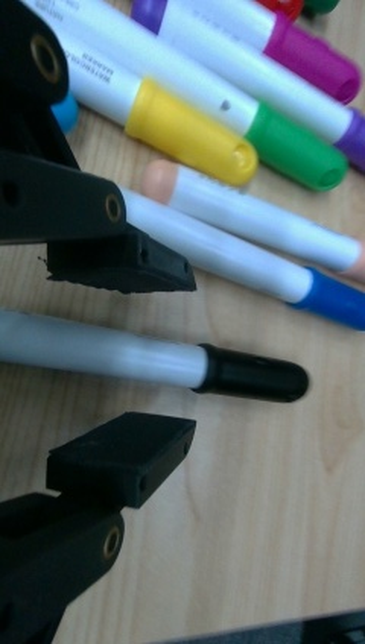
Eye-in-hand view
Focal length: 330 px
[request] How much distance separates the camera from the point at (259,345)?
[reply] 133 mm
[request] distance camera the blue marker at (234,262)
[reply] 115 mm
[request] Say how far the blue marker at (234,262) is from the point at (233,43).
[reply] 77 mm
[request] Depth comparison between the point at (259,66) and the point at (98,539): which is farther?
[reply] the point at (259,66)
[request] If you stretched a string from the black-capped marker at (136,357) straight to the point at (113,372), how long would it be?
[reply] 8 mm
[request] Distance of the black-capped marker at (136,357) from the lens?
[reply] 101 mm
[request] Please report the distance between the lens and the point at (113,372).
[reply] 101 mm
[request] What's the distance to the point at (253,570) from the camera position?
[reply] 131 mm
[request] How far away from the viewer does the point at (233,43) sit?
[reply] 115 mm
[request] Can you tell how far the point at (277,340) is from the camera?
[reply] 136 mm
